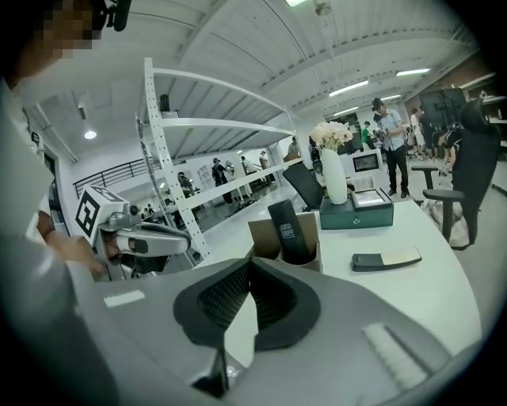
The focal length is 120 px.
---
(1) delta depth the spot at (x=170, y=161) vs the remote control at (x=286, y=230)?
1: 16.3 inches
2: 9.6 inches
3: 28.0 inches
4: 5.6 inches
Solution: 2
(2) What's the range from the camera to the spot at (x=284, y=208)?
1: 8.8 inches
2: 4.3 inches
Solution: 1
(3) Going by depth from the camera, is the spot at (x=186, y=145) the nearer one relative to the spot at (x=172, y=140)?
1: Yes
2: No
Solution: 2
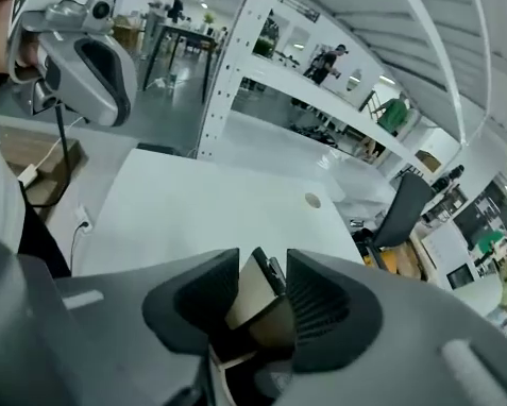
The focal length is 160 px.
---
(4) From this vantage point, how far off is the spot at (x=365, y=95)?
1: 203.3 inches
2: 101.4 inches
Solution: 2
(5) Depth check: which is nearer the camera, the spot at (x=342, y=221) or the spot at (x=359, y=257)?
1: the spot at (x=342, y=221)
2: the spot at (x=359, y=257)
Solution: 2
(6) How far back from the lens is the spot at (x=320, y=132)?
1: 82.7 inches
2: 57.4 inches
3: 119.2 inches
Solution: 1
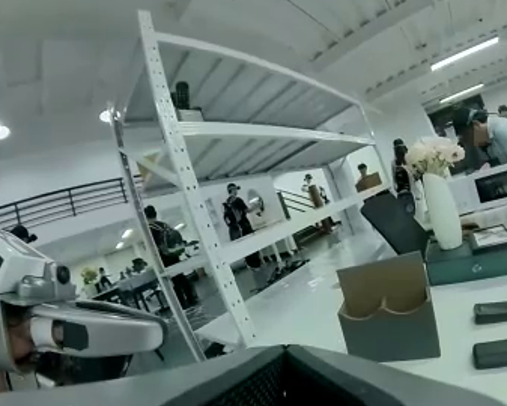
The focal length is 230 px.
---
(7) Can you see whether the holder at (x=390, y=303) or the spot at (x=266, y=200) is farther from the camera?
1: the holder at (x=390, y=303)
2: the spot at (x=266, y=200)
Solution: 2
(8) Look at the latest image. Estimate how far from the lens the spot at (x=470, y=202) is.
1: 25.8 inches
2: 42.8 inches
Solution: 2
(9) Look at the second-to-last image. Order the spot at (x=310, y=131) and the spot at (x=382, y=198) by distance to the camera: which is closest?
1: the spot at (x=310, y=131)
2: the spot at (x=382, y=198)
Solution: 2
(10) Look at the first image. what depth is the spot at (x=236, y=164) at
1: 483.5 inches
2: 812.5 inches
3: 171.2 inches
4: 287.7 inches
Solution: 3
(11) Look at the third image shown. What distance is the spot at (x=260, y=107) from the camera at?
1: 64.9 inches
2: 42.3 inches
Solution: 1
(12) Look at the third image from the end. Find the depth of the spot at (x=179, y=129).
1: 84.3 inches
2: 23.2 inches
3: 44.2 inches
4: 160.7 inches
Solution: 2
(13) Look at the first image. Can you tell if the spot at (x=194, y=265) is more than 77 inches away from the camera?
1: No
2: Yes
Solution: 1
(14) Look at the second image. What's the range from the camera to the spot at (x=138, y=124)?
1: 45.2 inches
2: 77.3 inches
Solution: 1
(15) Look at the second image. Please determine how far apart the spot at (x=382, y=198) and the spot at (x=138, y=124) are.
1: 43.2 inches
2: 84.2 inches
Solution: 2
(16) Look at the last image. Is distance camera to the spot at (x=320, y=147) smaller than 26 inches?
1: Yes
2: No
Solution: 2
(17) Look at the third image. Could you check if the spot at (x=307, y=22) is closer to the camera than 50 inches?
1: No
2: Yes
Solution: 1
